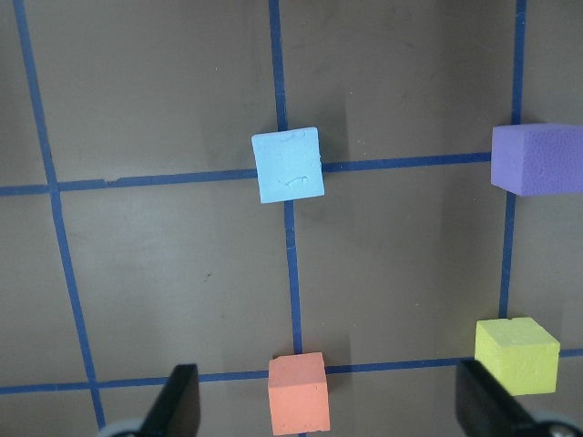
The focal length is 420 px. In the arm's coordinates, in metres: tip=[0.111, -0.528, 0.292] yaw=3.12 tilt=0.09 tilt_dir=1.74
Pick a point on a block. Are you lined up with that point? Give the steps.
Block: at (298, 387)
Spot straight below the gripper: (302, 221)
Offset right in the image ≈ -0.007 m
Offset up in the image ≈ -0.164 m
Image right, in the arm's axes = (cos(yaw), sin(yaw)) = (cos(3.12), sin(3.12)) = (-1.000, 0.022)
Image up, in the arm's axes = (-sin(yaw), cos(yaw)) = (-0.022, -1.000)
Move = offset right * image right + offset up * image up = -0.007 * (-1.000, 0.022) + (-0.164) * (-0.022, -1.000) = (0.011, 0.164) m
New position = tip + move = (0.111, -0.528) + (0.011, 0.164) = (0.122, -0.364) m
Length of the move = sqrt(0.011^2 + 0.164^2) = 0.164 m
Lined up (within 0.02 m)? 0.164 >= 0.02, so no
